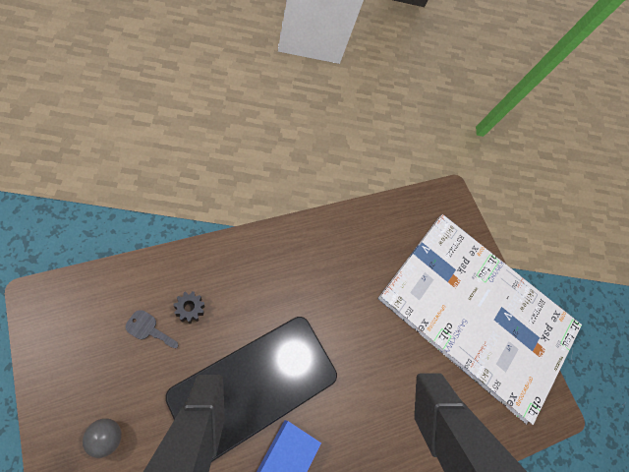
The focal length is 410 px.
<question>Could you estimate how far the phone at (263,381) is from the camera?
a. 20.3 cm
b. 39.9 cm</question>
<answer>b. 39.9 cm</answer>
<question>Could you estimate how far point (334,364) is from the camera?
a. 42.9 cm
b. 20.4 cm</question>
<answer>a. 42.9 cm</answer>
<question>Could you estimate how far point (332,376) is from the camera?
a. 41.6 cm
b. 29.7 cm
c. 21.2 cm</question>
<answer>a. 41.6 cm</answer>
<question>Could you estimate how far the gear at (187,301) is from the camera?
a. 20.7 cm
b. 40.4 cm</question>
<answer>b. 40.4 cm</answer>
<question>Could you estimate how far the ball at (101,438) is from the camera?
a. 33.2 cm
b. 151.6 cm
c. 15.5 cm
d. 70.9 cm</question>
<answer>a. 33.2 cm</answer>
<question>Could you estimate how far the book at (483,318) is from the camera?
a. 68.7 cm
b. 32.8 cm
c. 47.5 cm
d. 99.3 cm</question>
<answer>c. 47.5 cm</answer>
